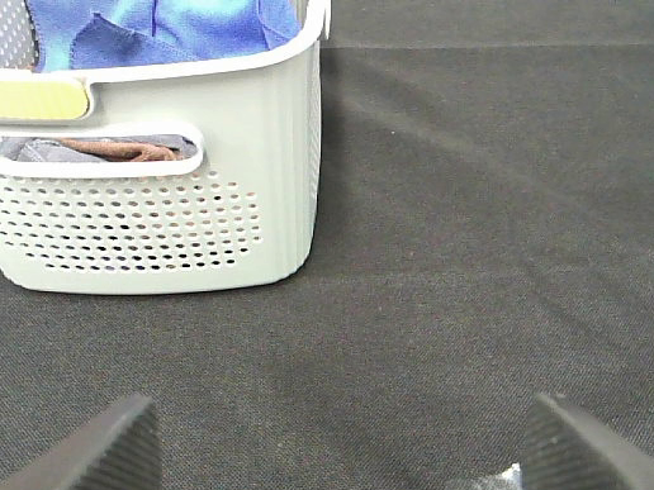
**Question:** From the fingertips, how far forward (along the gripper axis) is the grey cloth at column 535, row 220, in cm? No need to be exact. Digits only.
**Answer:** 39

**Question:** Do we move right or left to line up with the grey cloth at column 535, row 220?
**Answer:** right

